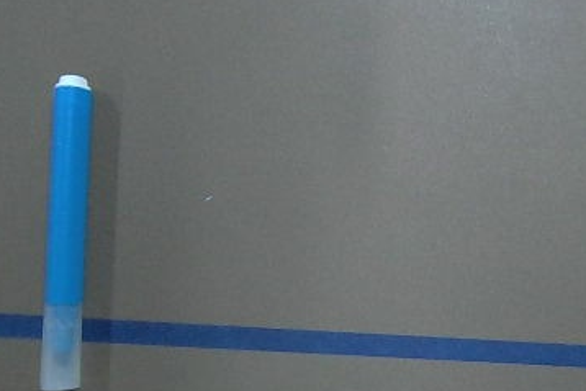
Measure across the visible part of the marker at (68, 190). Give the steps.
Actual span: about 13.2 cm
Endpoints: (59, 389), (74, 75)
Apparent span = sqrt((74 - 59)^2 + (389 - 75)^2) = 314 px
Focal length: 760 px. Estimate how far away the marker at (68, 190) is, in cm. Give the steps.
Distance = focal length * actual span / apparent span = 760 * 13.2 / 314 = 31.9 cm
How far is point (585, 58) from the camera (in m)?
0.364
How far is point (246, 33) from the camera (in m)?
0.348
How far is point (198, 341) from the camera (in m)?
0.326
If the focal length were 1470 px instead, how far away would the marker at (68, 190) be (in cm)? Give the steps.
Distance = focal length * actual span / apparent span = 1470 * 13.2 / 314 = 61.8 cm
